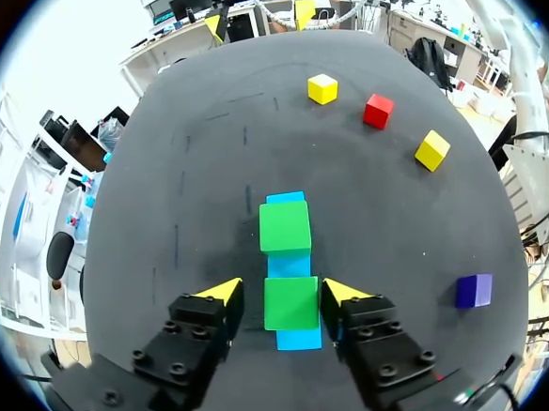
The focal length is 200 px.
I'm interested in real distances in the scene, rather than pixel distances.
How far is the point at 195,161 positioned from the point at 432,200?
0.282 m

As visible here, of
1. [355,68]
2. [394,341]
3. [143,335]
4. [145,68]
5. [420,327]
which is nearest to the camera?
[394,341]

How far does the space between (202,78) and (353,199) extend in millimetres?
393

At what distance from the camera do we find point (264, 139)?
22.8 cm

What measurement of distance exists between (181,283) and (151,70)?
11.313 feet

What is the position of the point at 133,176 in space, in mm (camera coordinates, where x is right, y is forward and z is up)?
(-220, 248, 45)

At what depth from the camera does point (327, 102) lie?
24.2 cm

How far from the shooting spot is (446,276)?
127 mm

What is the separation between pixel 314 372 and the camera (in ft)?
0.388

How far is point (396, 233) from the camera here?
15.7cm

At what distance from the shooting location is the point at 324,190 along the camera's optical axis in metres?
0.187

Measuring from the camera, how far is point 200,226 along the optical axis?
0.192 m

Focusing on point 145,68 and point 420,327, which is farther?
point 145,68

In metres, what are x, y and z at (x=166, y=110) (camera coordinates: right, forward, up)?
(-0.211, 0.312, 0.185)

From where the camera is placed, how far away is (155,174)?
0.783 feet

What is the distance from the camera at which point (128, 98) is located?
70.94 inches

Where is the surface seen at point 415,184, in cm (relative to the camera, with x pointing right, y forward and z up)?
(15.1, 17.2, 2.3)

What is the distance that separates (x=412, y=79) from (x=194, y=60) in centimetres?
55.7

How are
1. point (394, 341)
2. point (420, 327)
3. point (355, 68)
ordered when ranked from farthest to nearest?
point (355, 68) > point (420, 327) > point (394, 341)

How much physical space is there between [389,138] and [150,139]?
36.3 cm

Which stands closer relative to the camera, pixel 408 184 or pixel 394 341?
pixel 394 341

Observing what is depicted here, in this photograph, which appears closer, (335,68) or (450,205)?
(450,205)

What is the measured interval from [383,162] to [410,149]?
50mm
